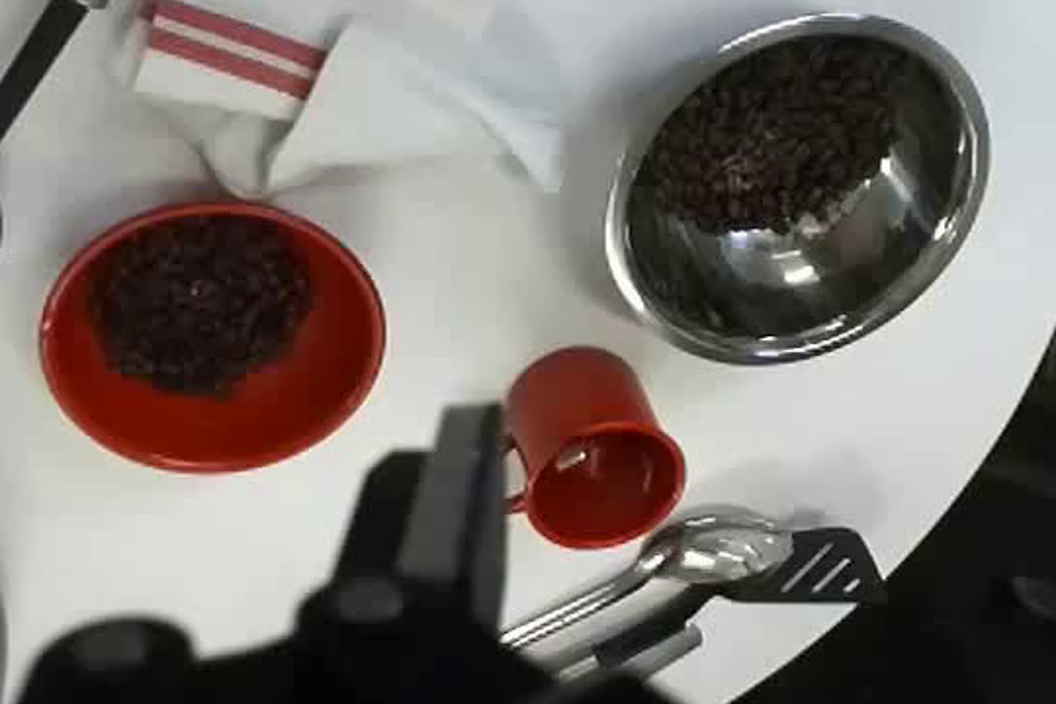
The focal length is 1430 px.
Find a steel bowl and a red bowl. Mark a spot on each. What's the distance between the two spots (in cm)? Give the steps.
Steel bowl: pixel (755, 298), depth ≈ 79.5 cm
Red bowl: pixel (182, 435), depth ≈ 74.0 cm
Offset across the image ≈ 30.9 cm
Depth offset = 79.5 - 74.0 = 5.5 cm
Distance = √(offset across the image² + depth offset²) = √(30.9² + 5.5²) = 31.4 cm
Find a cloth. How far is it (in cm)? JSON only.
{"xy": [321, 63], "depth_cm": 65.9}
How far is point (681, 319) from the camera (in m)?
0.750
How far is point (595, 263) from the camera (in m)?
0.779
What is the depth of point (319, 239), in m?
0.677
